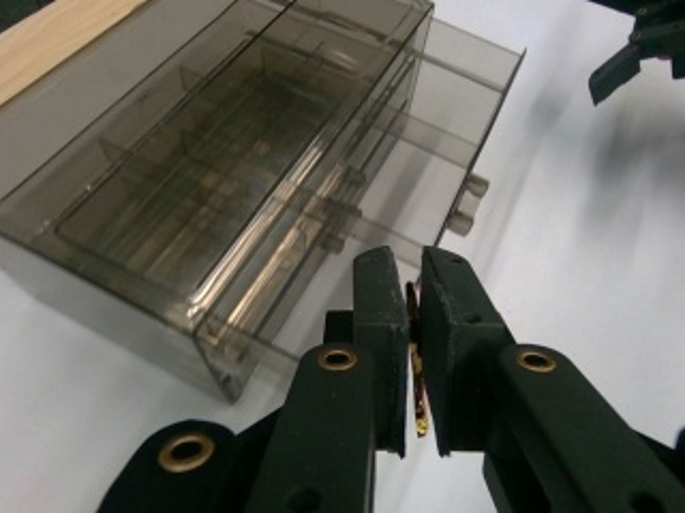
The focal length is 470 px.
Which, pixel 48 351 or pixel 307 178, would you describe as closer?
pixel 307 178

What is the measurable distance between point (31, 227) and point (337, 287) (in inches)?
6.43

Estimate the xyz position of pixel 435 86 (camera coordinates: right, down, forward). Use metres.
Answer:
(0.062, -0.113, 0.304)

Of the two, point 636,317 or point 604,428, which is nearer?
point 604,428

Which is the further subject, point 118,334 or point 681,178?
point 681,178

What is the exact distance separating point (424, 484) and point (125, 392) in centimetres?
16.4

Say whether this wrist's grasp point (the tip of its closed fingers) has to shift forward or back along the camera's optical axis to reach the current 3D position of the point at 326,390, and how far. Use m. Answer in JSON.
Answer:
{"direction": "back", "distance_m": 0.049}

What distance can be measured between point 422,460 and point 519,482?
19.7cm

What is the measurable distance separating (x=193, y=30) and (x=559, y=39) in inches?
13.57

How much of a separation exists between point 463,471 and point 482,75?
228 mm

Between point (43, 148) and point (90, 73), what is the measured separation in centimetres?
4.4

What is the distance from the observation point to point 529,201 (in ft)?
1.107

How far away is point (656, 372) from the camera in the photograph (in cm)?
27.8

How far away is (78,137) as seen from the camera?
243 mm

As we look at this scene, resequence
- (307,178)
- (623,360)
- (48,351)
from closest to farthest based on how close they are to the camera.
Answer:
(307,178) < (48,351) < (623,360)

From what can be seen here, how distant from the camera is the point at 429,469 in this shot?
242 millimetres

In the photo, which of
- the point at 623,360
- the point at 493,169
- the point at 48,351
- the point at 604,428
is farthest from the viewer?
the point at 493,169

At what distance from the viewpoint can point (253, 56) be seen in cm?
25.6

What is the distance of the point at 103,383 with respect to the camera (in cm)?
25.0

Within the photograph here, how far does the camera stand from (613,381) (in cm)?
27.3

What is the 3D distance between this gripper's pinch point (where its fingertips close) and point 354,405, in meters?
0.055

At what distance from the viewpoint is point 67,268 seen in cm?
16.8

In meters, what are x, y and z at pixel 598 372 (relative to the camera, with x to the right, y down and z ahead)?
(0.157, 0.072, 0.275)

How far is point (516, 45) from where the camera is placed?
1.403 ft

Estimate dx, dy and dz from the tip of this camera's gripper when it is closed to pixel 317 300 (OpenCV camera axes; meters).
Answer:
(-0.030, 0.019, 0.173)

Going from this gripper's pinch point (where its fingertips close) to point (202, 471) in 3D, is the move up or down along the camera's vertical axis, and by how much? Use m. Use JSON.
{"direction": "down", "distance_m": 0.016}

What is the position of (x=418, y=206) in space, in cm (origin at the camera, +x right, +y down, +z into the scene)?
(5.5, -3.6, 33.0)
